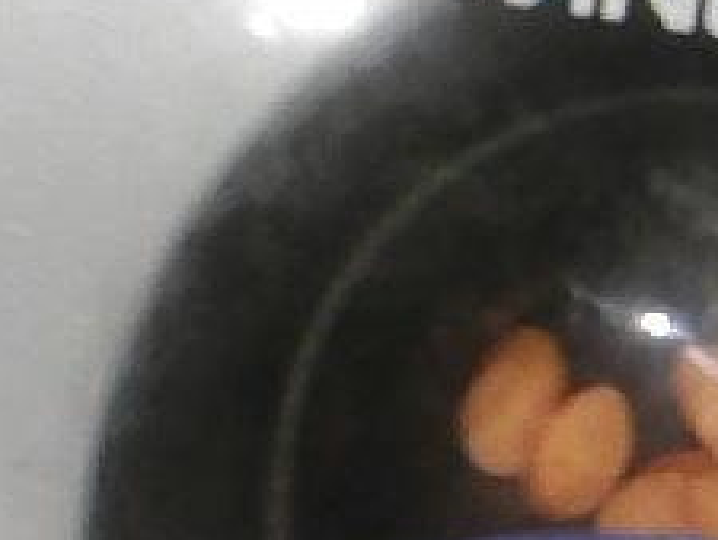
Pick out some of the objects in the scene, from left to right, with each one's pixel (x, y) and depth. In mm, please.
orange peanut: [521, 381], 271 mm
orange peanut: [582, 452], 270 mm
orange peanut: [652, 500], 269 mm

